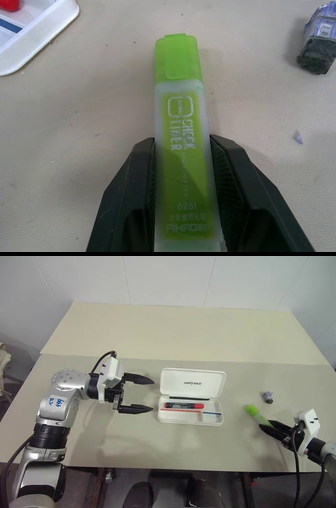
Prompt: Which has the larger depth value, the surface at <18, 217> or the surface at <37, 114>? Return JSON.
Response: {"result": "surface at <37, 114>"}

Prompt: In terms of distance from the camera, does the surface at <238, 90> exceed the green highlighter at <181, 157>? Return JSON.
Response: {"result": true}

Prompt: the surface at <112, 200> vs the surface at <155, 94>, which is further away
Return JSON.
Response: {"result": "surface at <155, 94>"}

Prompt: Taking depth into account, what's the distance between the green highlighter at <181, 157> and the surface at <18, 217>? (in inches) Return JSON.
Response: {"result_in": 3.4}

